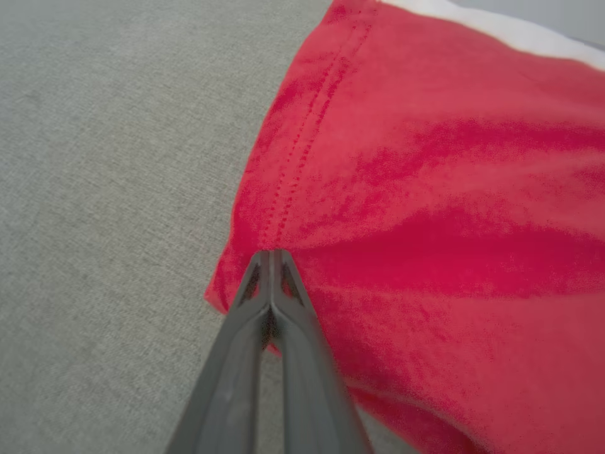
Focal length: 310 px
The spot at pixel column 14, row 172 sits 157 mm from the camera.
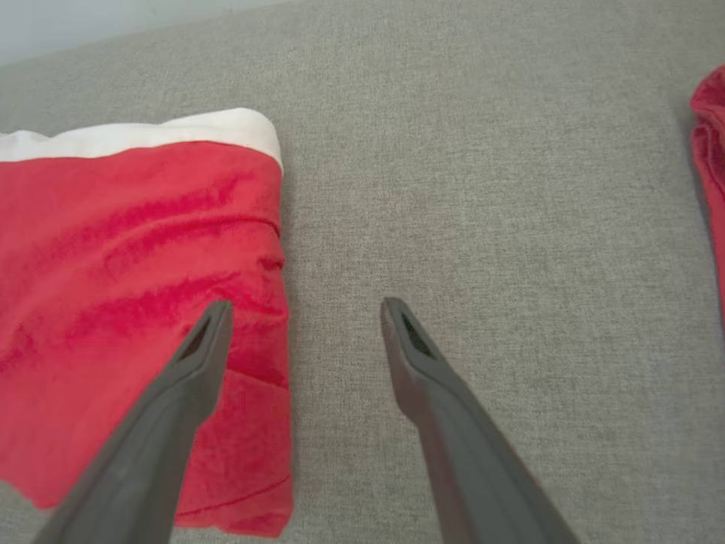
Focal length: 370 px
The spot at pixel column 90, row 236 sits 147 mm from the camera.
